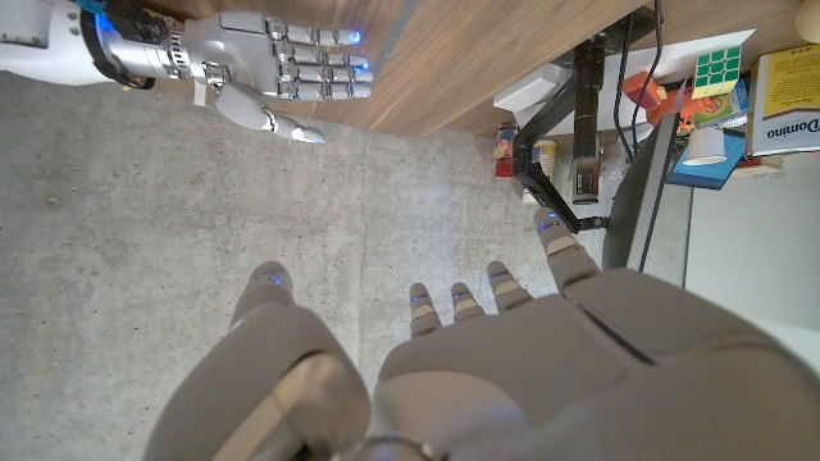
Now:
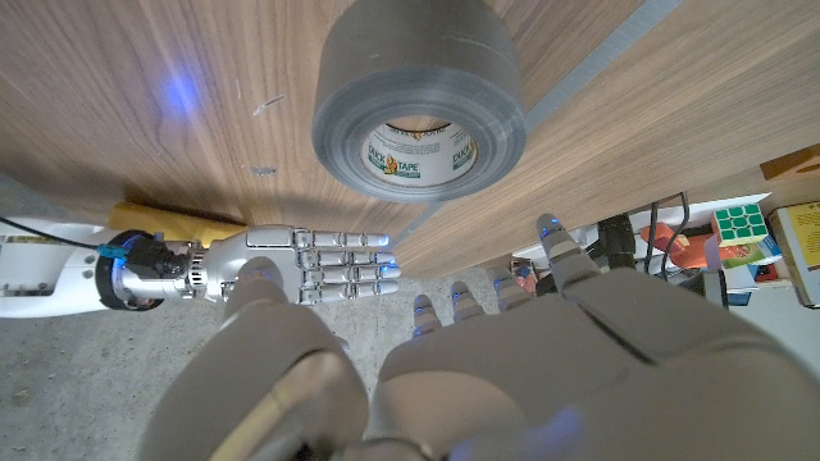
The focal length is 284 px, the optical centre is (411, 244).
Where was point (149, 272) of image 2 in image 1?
[131, 30]
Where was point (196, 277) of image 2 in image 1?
[179, 59]
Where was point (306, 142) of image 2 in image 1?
out of view
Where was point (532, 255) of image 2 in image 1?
[513, 105]
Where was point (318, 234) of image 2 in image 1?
[290, 26]
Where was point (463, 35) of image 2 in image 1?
out of view
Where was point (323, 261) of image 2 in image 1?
[298, 56]
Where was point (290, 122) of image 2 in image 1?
out of view
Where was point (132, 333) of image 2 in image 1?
[136, 159]
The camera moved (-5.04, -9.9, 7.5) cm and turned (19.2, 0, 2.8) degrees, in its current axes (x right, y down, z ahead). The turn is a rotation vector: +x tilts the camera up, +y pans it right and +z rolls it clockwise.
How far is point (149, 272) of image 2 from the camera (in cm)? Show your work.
Same point in image 1: (131, 30)
Lens distortion: small, but non-square pixels can throw off triangulation
Depth ≈ 26.3 cm
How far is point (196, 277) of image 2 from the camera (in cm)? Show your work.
Same point in image 1: (179, 59)
Lens distortion: small, but non-square pixels can throw off triangulation
Depth ≈ 29.6 cm
